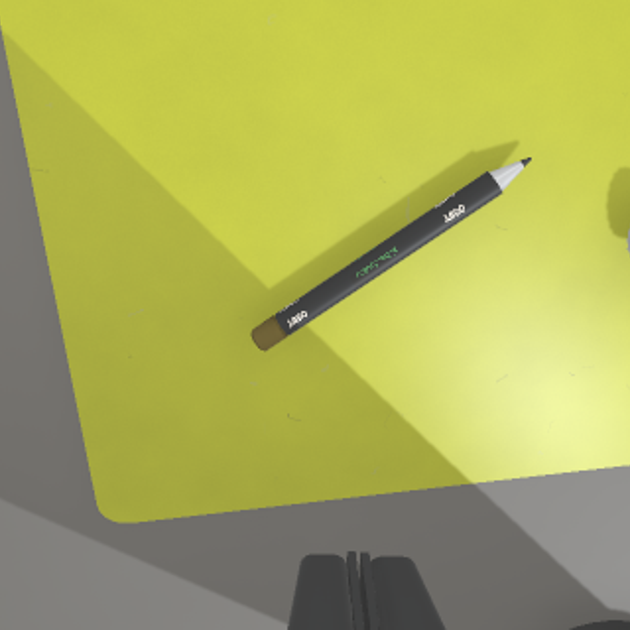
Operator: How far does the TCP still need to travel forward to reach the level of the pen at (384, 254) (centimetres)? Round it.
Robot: About 15 centimetres.
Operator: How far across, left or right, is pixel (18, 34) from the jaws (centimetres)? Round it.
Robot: 9 centimetres left.
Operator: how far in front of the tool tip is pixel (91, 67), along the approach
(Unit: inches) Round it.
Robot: About 5 inches.
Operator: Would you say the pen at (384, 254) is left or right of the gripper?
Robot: Right.
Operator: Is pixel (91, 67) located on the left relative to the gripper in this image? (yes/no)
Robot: Yes.
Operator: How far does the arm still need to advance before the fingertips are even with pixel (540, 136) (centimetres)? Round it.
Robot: About 16 centimetres.
